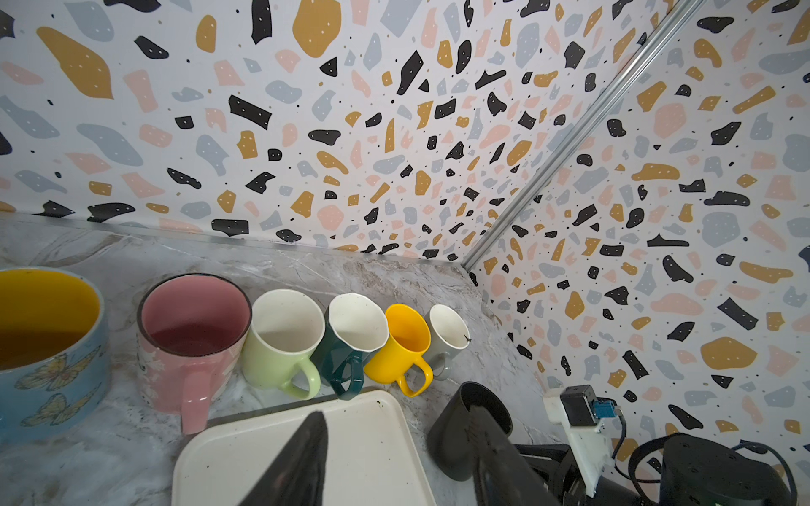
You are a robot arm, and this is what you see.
Q: With a gradient filter shading the upper part of the frame, which of the black mug near (x=448, y=447) or the red mug near (x=195, y=311) receives heavier shading?
A: the red mug
Q: If someone meant to list the red mug near (x=195, y=311) and the black mug near (x=448, y=447) from right to left but mistakenly went left to right, which would they name first, the black mug near (x=448, y=447) or the red mug near (x=195, y=311)?
A: the red mug
Q: If this photo were rotated 180 degrees, which side of the black mug near (x=448, y=447) would the red mug near (x=195, y=311) be on: left or right?
A: right
